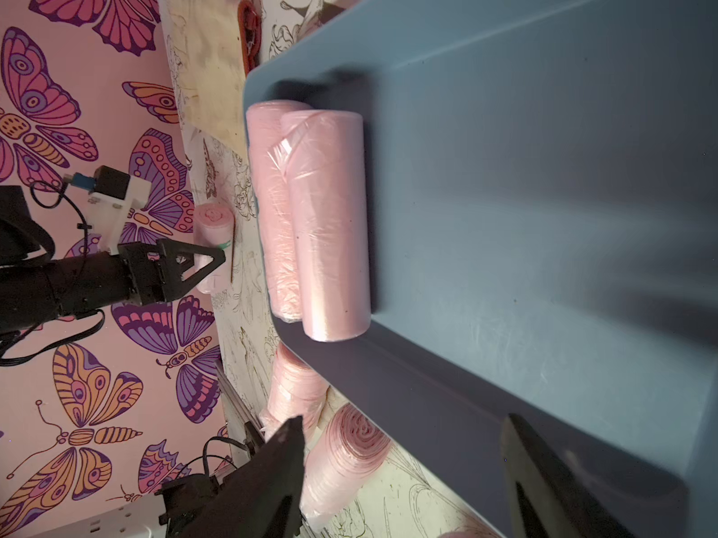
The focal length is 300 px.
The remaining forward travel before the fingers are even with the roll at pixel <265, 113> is 14.4 cm.
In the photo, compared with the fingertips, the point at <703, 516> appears lower.
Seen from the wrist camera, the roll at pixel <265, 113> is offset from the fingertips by 8.8 cm to the left.
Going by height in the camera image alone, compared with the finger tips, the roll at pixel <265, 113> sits higher.
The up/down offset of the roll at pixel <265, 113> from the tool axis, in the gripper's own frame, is 8.2 cm up.
